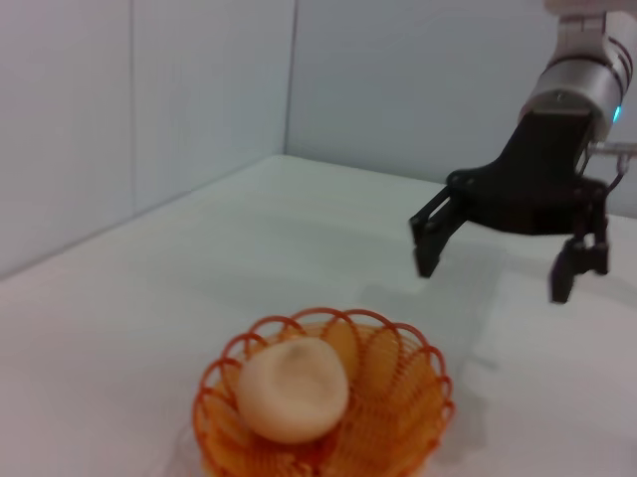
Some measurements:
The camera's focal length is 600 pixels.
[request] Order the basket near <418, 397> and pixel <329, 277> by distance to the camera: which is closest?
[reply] basket near <418, 397>
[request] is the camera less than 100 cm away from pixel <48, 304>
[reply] Yep
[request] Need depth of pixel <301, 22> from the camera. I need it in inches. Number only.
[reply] 37
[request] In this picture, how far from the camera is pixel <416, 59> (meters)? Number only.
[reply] 0.90
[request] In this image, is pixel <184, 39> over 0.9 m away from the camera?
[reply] Nope
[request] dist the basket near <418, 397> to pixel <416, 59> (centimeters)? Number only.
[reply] 63
